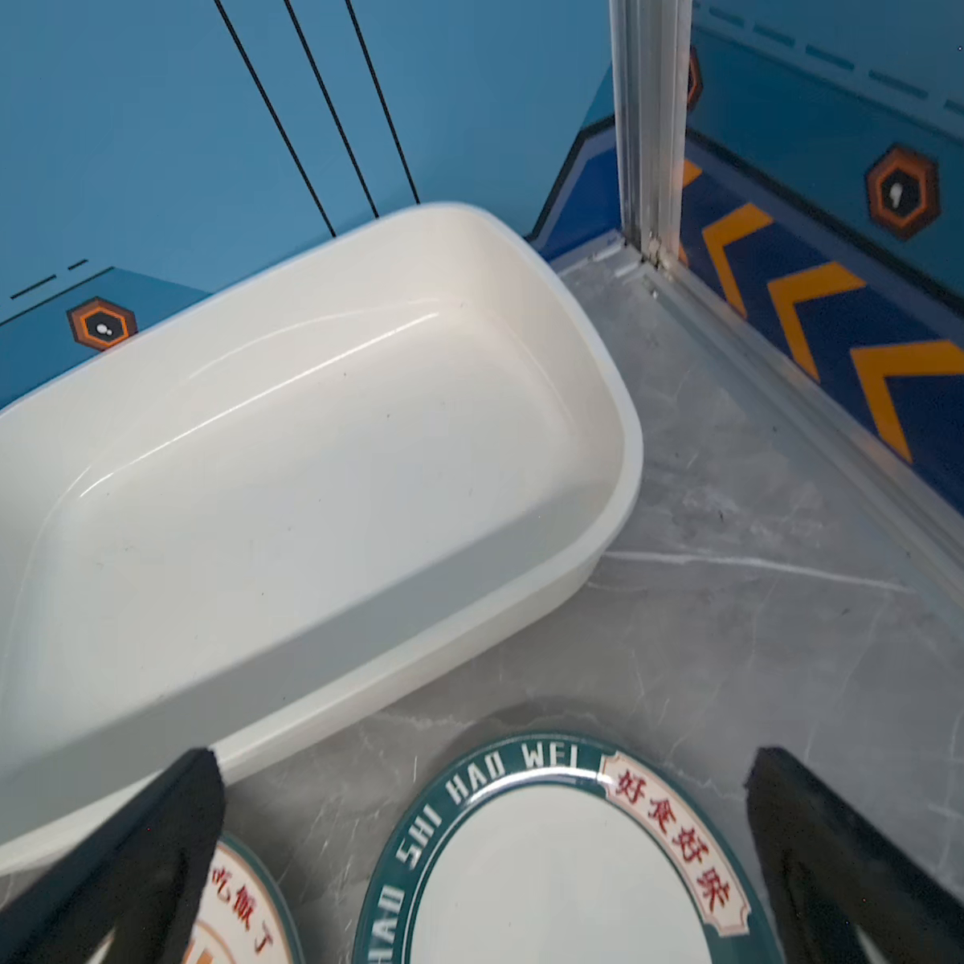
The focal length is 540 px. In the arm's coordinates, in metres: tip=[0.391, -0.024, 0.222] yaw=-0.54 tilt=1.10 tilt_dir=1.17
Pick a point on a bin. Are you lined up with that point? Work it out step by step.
Bin: pixel (244, 500)
Going straight down, the gripper lands at: (590, 839)
Gap right in the picture ~ -0.240 m
Gap up in the picture ~ 0.212 m
Picture right, in the arm's axes = (cos(yaw), sin(yaw)) = (cos(-0.54), sin(-0.54)) = (0.858, -0.514)
Picture up, in the arm's axes = (-sin(yaw), cos(yaw)) = (0.514, 0.858)
Move = gap right * picture right + gap up * picture up = -0.240 * (0.858, -0.514) + 0.212 * (0.514, 0.858) = (-0.097, 0.305) m
Target = tip + move = (0.391, -0.024) + (-0.097, 0.305) = (0.294, 0.281) m
Length of the move = sqrt((-0.097)**2 + 0.305**2) = 0.320 m
Lined up (within 0.02 m)? 0.320 >= 0.02, so no
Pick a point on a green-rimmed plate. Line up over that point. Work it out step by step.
Green-rimmed plate: pixel (545, 877)
Going straight down, the gripper lands at: (590, 839)
Gap right in the picture ~ -0.022 m
Gap up in the picture ~ -0.013 m
Picture right, in the arm's axes = (cos(yaw), sin(yaw)) = (cos(-0.54), sin(-0.54)) = (0.858, -0.514)
Picture up, in the arm's axes = (-sin(yaw), cos(yaw)) = (0.514, 0.858)
Move = gap right * picture right + gap up * picture up = -0.022 * (0.858, -0.514) + (-0.013) * (0.514, 0.858) = (-0.026, 0.000) m
Target = tip + move = (0.391, -0.024) + (-0.026, 0.000) = (0.365, -0.024) m
Length of the move = sqrt((-0.026)**2 + 0.000**2) = 0.026 m
Lined up before the move (within 0.02 m)? 0.026 >= 0.02, so no
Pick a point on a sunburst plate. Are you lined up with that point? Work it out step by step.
Sunburst plate: pixel (236, 909)
Going straight down, the gripper lands at: (590, 839)
Gap right in the picture ~ -0.180 m
Gap up in the picture ~ -0.025 m
Picture right, in the arm's axes = (cos(yaw), sin(yaw)) = (cos(-0.54), sin(-0.54)) = (0.858, -0.514)
Picture up, in the arm's axes = (-sin(yaw), cos(yaw)) = (0.514, 0.858)
Move = gap right * picture right + gap up * picture up = -0.180 * (0.858, -0.514) + (-0.025) * (0.514, 0.858) = (-0.167, 0.071) m
Target = tip + move = (0.391, -0.024) + (-0.167, 0.071) = (0.224, 0.047) m
Length of the move = sqrt((-0.167)**2 + 0.071**2) = 0.181 m
Lined up (within 0.02 m)? 0.181 >= 0.02, so no
